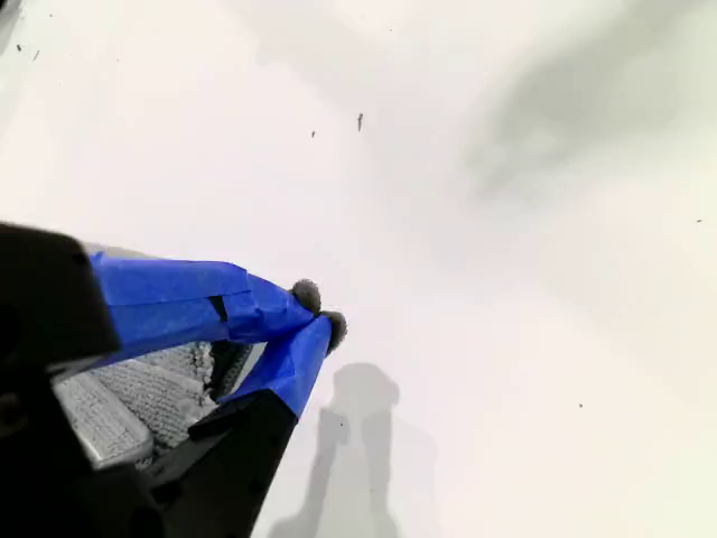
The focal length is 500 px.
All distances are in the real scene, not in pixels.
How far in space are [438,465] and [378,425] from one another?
0.02 m

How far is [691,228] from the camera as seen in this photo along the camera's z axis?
0.441ft

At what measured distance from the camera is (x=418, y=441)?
0.14 m

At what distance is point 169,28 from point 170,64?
0.03 m

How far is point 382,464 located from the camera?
14.7cm

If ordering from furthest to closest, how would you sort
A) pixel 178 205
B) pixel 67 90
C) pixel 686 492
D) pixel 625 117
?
1. pixel 67 90
2. pixel 178 205
3. pixel 625 117
4. pixel 686 492

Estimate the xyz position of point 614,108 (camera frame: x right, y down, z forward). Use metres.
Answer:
(0.078, -0.049, 0.157)

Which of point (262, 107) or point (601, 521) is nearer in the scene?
point (601, 521)

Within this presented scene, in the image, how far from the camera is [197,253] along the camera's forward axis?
215mm

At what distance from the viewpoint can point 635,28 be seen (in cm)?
16.2

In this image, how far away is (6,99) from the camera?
0.37 m

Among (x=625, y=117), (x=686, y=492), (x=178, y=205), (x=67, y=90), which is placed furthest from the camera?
(x=67, y=90)

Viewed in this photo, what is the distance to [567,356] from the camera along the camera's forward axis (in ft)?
0.45

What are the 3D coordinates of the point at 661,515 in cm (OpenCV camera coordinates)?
(6.8, 5.6, 11.5)

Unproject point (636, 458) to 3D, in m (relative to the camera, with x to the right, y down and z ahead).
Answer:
(0.065, 0.045, 0.121)

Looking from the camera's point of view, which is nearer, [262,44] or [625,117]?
[625,117]

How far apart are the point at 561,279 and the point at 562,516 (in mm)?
61

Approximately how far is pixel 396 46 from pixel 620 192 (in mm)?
114

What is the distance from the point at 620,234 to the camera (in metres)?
0.14

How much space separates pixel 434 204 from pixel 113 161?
0.619ft

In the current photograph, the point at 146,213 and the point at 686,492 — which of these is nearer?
the point at 686,492

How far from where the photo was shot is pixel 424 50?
0.670 feet

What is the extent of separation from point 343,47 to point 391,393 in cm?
15.7
